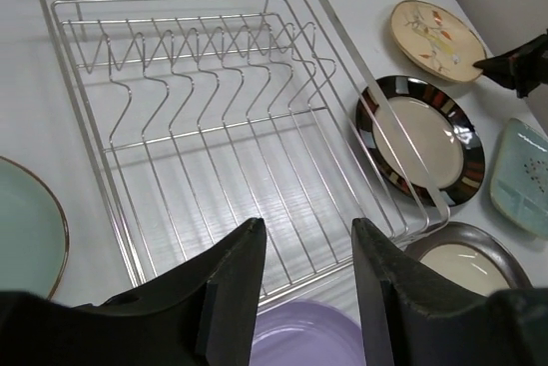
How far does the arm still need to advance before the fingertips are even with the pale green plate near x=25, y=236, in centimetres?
approximately 9.6 centimetres
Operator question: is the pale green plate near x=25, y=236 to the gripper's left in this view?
yes
